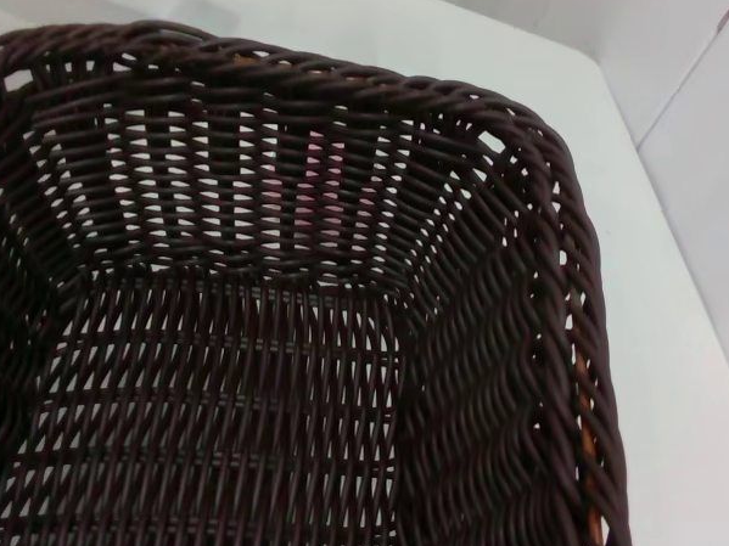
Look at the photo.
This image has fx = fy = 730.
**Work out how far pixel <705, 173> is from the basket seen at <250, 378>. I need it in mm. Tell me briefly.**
Estimated: 393 mm.

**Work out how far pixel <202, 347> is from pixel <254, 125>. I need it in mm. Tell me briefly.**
Estimated: 110 mm.

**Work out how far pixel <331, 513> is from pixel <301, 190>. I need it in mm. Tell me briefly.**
Estimated: 145 mm.

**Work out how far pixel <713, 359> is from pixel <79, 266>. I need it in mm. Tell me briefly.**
Estimated: 385 mm.

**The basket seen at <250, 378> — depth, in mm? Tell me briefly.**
Estimated at 345 mm.

